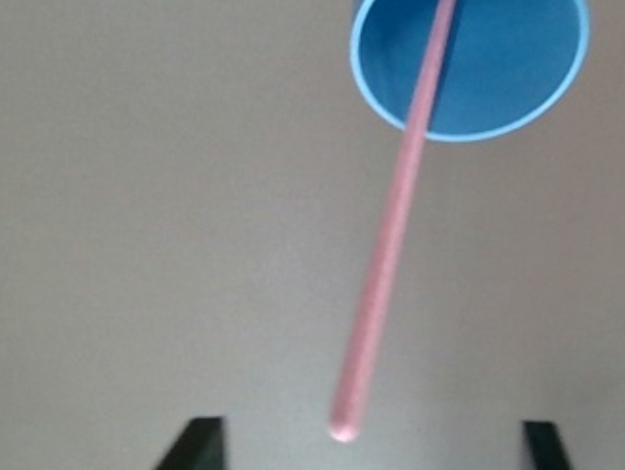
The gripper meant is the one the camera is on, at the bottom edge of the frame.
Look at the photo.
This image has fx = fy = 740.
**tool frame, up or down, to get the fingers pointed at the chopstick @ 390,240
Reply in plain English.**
Move the gripper up.

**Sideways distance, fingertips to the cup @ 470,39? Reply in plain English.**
Approximately 1.2 in right.

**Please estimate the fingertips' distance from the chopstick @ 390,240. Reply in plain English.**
2.5 in, roughly.

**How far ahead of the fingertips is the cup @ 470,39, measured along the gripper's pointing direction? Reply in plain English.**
5.4 in along the approach axis.

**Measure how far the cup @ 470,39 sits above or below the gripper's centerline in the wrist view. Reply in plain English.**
Move 4.0 in up.

